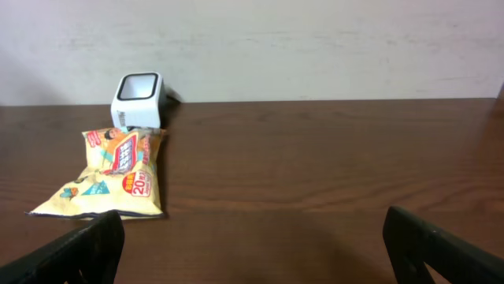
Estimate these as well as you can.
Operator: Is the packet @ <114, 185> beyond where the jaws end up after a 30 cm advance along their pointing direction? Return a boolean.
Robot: false
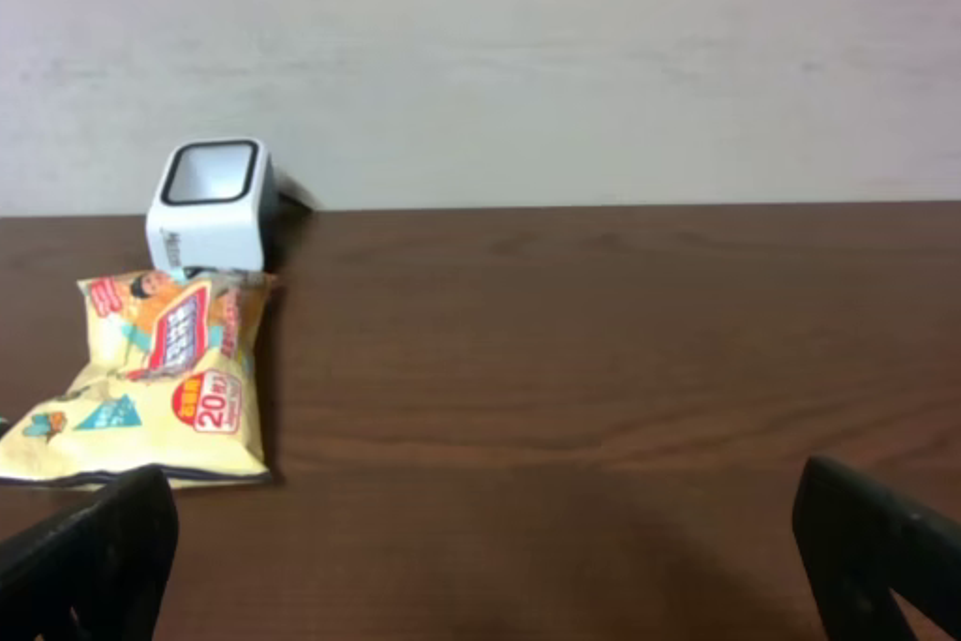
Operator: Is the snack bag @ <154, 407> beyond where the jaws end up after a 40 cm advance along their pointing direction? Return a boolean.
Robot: false
